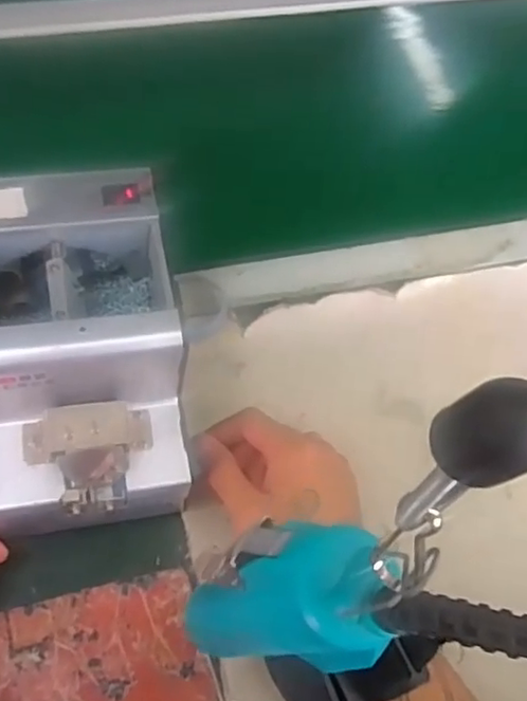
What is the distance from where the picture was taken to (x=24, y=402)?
1.237ft

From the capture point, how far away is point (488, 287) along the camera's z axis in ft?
1.87

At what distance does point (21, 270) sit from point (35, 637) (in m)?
0.22

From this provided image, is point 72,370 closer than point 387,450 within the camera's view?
Yes

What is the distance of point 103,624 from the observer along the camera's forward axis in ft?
1.20

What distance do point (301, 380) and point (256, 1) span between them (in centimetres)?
42.6

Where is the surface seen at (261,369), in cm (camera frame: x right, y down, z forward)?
(-0.2, 1.5, 49.9)

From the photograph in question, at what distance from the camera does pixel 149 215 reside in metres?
0.38

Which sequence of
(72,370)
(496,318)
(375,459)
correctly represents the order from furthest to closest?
(496,318), (375,459), (72,370)

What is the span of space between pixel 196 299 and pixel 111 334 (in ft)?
0.56

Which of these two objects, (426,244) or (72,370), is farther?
(426,244)

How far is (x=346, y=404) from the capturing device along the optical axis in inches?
20.00

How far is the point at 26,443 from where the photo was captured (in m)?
0.37

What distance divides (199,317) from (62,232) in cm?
14.2

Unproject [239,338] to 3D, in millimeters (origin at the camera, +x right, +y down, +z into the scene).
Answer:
(-19, -8, 502)

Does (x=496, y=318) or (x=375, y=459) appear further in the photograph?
(x=496, y=318)

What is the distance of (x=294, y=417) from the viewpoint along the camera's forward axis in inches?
19.20

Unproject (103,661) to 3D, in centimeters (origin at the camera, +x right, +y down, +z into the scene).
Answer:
(-9.1, 17.6, 35.7)

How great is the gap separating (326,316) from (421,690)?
0.28 m

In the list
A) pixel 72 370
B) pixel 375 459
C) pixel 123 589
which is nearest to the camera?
pixel 72 370

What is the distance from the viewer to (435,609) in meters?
0.17

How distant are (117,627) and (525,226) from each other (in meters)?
0.48

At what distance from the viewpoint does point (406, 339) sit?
541mm
